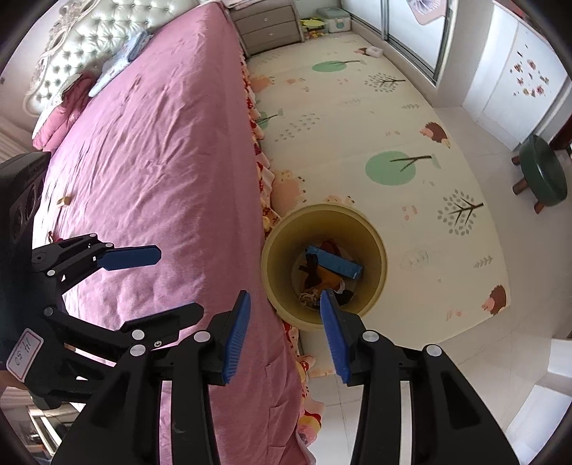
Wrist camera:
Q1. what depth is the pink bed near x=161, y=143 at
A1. 34.7 cm

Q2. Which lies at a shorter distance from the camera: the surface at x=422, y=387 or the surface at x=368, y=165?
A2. the surface at x=422, y=387

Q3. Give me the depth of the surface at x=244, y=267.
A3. 34.9 cm

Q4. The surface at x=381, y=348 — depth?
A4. 7.1 cm

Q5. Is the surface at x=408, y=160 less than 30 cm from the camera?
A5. no

